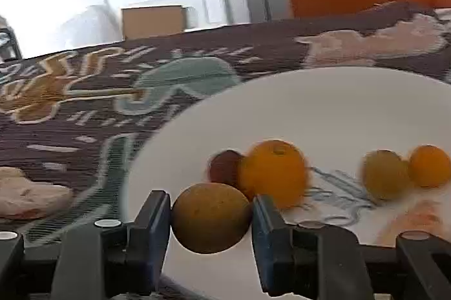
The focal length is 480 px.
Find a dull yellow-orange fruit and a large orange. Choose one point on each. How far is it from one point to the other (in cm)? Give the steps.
Dull yellow-orange fruit: pixel (209, 213), depth ≈ 12.2 cm
Large orange: pixel (274, 169), depth ≈ 24.5 cm
Offset across the image ≈ 3.3 cm
Depth offset = 24.5 - 12.2 = 12.3 cm
Total distance = √(offset across the image² + depth offset²) = √(3.3² + 12.3²) = 12.7 cm
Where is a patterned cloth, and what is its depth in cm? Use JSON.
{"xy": [70, 117], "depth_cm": 42.0}
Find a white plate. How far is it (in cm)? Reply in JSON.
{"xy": [342, 113], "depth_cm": 30.3}
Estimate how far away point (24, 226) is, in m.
0.287
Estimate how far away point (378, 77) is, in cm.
30.5
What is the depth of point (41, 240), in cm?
27.3
